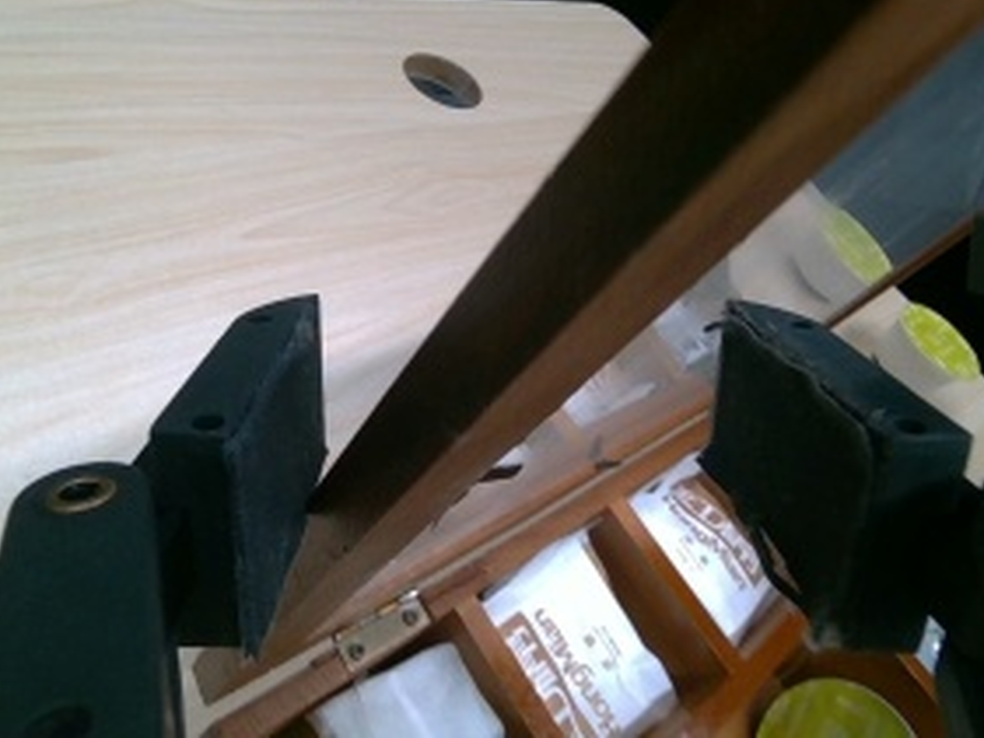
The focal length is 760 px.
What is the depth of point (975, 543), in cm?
6.5
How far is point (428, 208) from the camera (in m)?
0.364
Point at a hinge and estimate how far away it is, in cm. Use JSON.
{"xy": [390, 627], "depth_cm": 18.0}
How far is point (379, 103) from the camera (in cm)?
40.2
